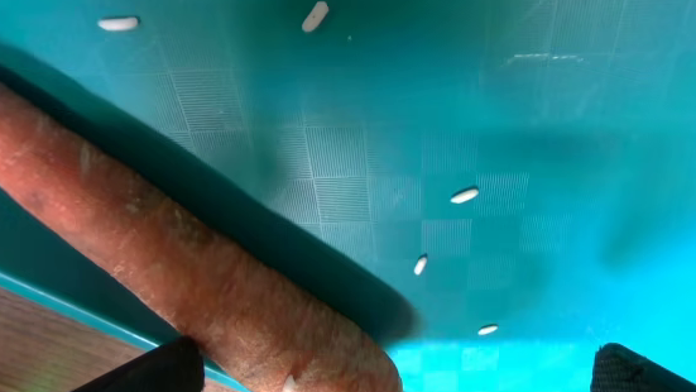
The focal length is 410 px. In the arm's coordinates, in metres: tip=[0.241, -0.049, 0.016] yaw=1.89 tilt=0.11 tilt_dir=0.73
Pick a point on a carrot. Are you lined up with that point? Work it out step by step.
Carrot: at (284, 344)
Going straight down, the gripper lands at: (392, 288)
Offset right in the image ≈ -0.026 m
Offset up in the image ≈ 0.002 m
Image right, in the arm's axes = (cos(yaw), sin(yaw)) = (cos(1.89), sin(1.89)) = (-0.314, 0.949)
Image up, in the arm's axes = (-sin(yaw), cos(yaw)) = (-0.949, -0.314)
Move = offset right × image right + offset up × image up = -0.026 × (-0.314, 0.949) + 0.002 × (-0.949, -0.314) = (0.006, -0.025) m
Goal = tip + move = (0.241, -0.049) + (0.006, -0.025) = (0.247, -0.074) m
Length of the move = √(0.006² + (-0.025)²) = 0.026 m
Lined up (within 0.02 m)? 0.026 ≥ 0.02, so no
